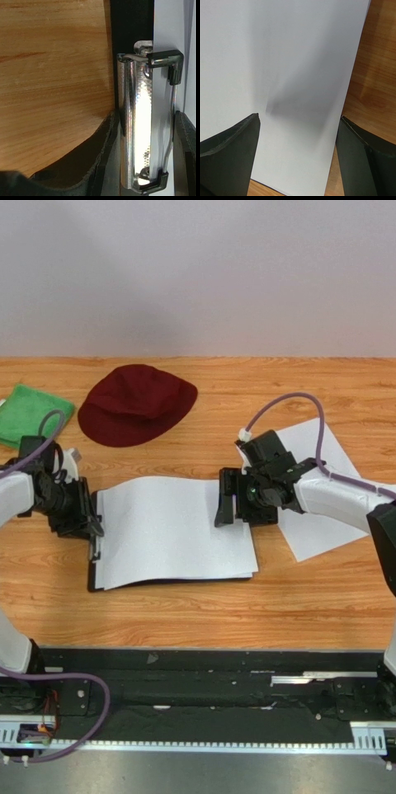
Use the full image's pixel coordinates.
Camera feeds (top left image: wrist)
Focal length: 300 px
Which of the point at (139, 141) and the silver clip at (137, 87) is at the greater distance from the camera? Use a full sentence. In this photo, of the point at (139, 141) and the silver clip at (137, 87), the more distant one is the point at (139, 141).
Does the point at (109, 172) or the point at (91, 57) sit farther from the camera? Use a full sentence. Between the point at (109, 172) and the point at (91, 57), the object deeper in the scene is the point at (91, 57).
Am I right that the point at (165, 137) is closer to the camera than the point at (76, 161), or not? No
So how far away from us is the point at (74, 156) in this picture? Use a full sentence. The photo places the point at (74, 156) at a depth of 3.7 in.
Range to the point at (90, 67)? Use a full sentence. From where the picture was taken, the point at (90, 67) is about 5.2 in away.
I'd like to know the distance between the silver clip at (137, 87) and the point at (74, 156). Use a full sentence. The distance of the silver clip at (137, 87) from the point at (74, 156) is about 2.2 in.
